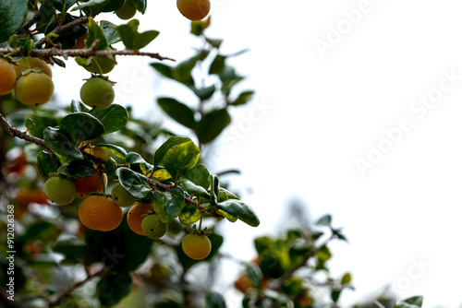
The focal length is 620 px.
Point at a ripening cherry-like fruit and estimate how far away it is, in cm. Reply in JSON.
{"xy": [100, 213], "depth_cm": 36.7}
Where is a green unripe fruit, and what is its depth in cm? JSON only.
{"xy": [97, 93], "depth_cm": 34.7}
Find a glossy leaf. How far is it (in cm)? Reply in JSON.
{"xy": [81, 126], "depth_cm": 35.8}
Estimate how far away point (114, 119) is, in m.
0.391
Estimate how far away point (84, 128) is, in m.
0.359
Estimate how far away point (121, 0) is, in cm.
39.3
